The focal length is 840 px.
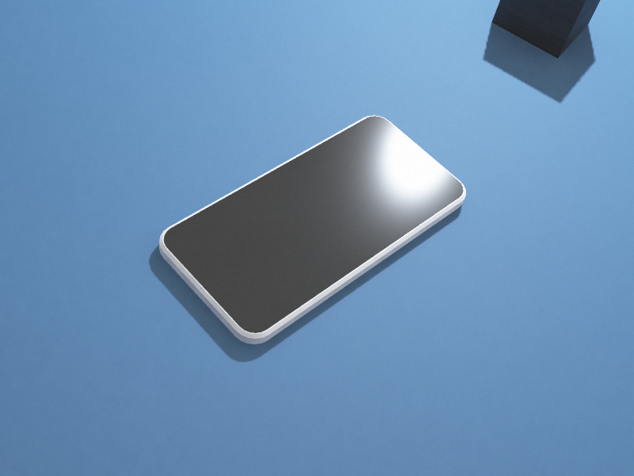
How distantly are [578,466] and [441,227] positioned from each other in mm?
138

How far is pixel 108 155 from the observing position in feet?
1.439

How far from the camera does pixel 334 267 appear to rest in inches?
15.98

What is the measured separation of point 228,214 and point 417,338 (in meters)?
0.110

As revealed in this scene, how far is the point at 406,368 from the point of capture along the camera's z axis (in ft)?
1.270

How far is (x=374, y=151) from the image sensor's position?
18.05 inches

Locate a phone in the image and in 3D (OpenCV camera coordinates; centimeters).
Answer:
(309, 227), at (-0.4, -0.5, 41.9)

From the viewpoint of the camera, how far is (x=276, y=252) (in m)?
0.406

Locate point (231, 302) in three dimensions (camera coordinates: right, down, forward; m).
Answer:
(-0.039, 0.030, 0.385)

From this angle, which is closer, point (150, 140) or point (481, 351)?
point (481, 351)

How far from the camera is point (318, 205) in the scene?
16.88 inches

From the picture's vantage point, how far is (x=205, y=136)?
18.00 inches

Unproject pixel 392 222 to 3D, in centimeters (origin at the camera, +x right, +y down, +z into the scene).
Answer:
(3.9, -0.8, 42.9)

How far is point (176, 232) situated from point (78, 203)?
0.054 metres

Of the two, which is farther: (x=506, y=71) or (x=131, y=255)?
(x=506, y=71)

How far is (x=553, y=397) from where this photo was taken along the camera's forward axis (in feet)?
1.278

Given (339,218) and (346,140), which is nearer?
(339,218)

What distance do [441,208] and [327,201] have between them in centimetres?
6.0
